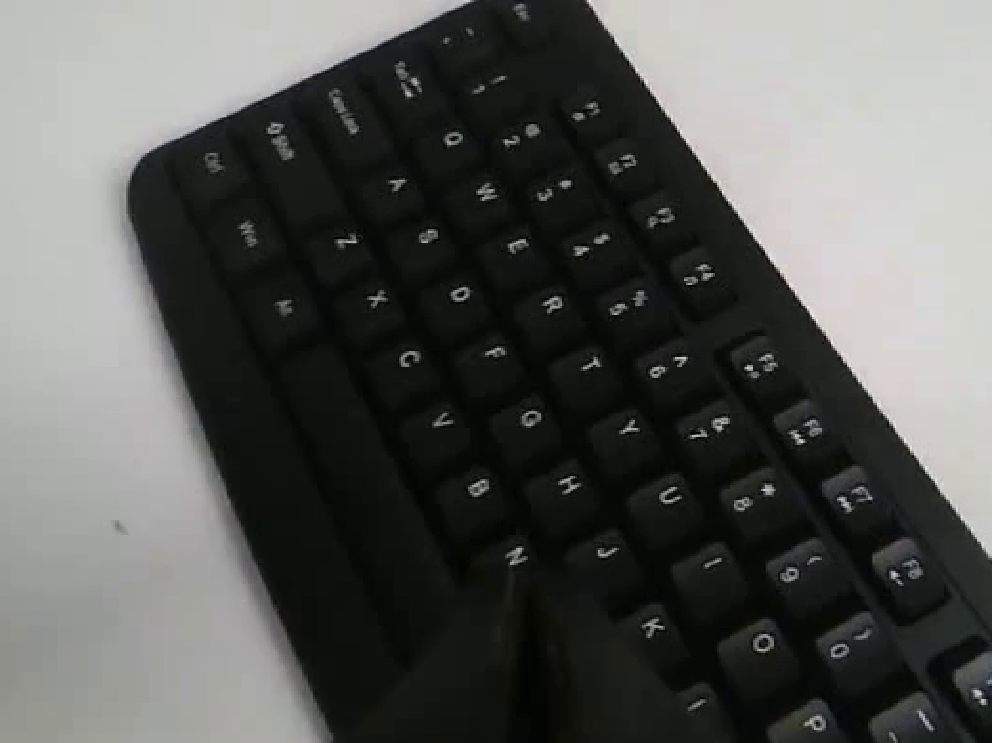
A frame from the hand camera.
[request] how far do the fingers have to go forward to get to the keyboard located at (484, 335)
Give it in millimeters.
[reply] 126 millimeters
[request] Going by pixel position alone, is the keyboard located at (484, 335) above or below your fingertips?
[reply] Above
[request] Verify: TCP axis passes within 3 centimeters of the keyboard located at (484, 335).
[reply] Yes
